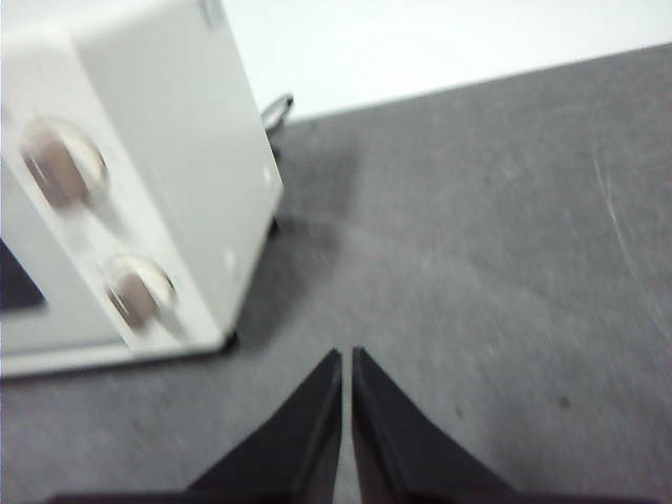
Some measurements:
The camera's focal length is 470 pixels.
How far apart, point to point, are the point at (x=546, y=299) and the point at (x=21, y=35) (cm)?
30.3cm
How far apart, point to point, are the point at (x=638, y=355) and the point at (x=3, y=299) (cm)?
36.5cm
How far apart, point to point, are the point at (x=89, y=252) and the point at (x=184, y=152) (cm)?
7.4cm
